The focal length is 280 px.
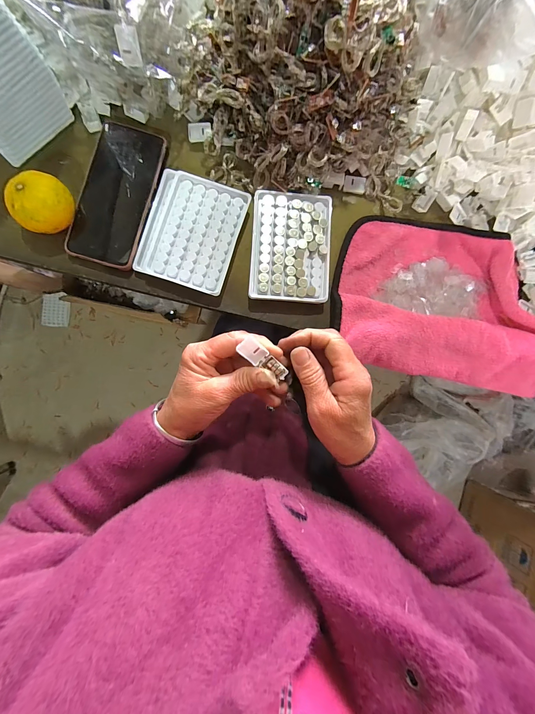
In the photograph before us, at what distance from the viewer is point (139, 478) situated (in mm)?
277

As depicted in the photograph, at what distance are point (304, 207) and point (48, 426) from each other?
1.198 m

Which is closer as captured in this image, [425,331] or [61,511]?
[61,511]

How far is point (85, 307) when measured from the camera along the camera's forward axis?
1037mm

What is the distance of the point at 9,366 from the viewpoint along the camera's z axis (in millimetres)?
1031

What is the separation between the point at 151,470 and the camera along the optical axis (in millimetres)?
281

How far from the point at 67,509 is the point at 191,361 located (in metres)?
0.191

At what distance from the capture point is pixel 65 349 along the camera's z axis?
3.437 feet

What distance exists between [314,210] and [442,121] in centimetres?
18.7

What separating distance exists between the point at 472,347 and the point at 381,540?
25.1cm

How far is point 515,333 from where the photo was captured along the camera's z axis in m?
0.345

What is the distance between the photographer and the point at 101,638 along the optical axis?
0.155 meters

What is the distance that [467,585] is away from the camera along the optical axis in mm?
264

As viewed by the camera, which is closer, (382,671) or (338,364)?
(382,671)

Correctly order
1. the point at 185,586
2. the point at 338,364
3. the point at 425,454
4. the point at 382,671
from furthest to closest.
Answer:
the point at 425,454 → the point at 338,364 → the point at 185,586 → the point at 382,671

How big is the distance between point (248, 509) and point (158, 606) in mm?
85

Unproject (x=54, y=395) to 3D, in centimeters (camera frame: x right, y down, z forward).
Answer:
(-80.9, 14.7, 105.7)

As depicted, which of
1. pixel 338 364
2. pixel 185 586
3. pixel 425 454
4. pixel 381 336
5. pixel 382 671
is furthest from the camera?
pixel 425 454

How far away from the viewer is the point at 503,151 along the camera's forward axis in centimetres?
32.4

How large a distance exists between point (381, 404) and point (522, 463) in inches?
24.27

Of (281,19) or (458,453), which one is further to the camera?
(458,453)

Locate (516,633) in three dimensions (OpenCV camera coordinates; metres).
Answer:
(0.201, 0.223, 0.225)

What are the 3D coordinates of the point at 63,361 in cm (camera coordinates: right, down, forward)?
(-77.6, 1.7, 105.7)
